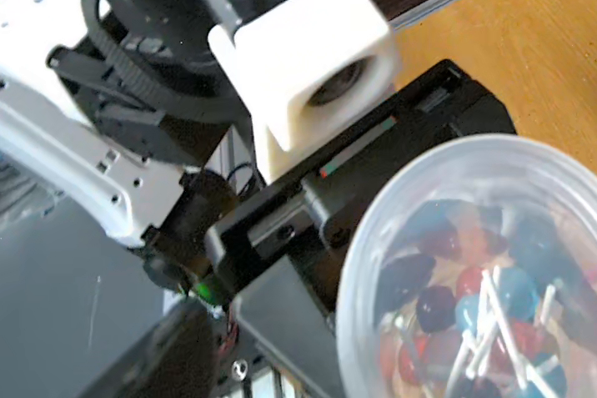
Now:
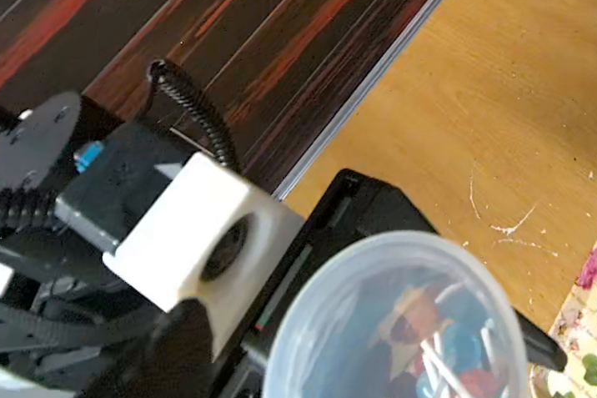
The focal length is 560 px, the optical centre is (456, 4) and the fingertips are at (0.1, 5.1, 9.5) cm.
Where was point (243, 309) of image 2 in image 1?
[311, 149]
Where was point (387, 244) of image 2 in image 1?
[523, 149]
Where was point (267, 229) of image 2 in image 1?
[381, 80]
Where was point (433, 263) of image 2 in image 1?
[560, 190]
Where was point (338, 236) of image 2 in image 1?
[430, 122]
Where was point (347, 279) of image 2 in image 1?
[458, 166]
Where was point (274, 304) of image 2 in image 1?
[345, 158]
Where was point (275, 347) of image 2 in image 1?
[373, 207]
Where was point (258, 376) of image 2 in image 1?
[307, 219]
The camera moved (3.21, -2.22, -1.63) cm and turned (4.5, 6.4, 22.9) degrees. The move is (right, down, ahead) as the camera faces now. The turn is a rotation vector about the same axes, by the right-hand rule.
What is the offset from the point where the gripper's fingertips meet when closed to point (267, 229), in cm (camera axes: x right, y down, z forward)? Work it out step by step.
Same point in image 1: (381, 80)
Lens distortion: small
Without the rotation = (381, 80) rotated by (-4.5, -6.4, -22.9) degrees = (362, 163)
Shift in x = 362 - 267 = 95 px
Pixels from centre = 362 - 456 = -94 px
Depth = (focal length * move right - pixels from centre * move ahead) / shift = (560 * 3.21 - (-94) * (-1.63)) / 95 = (1797.6 - 153.22) / 95 = 1644.38 / 95 = 17.3 cm
Right of the camera: about -5.9 cm
Down from the camera: about 6.5 cm
Offset = (right, down, depth) - fingertips = (-5.9, 6.5, 17.3) - (0.1, 5.1, 9.5) = (-6.0, 1.4, 7.8) cm
Would the fingertips close on that exact spot? no
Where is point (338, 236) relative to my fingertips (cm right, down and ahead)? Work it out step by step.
Same point in image 1: (430, 122)
Lens distortion: small
Without the rotation = (430, 122) rotated by (-4.5, -6.4, -22.9) degrees = (426, 182)
Shift in x = 426 - 338 = 88 px
Pixels from centre = 426 - 456 = -30 px
Depth = (focal length * move right - pixels from centre * move ahead) / shift = (560 * 3.21 - (-30) * (-1.63)) / 88 = (1797.6 - 48.9) / 88 = 1748.7 / 88 = 19.9 cm
Right of the camera: about -4.2 cm
Down from the camera: about 7.7 cm
Offset = (right, down, depth) - fingertips = (-4.2, 7.7, 19.9) - (0.1, 5.1, 9.5) = (-4.3, 2.6, 10.4) cm
Would the fingertips close on that exact spot? no
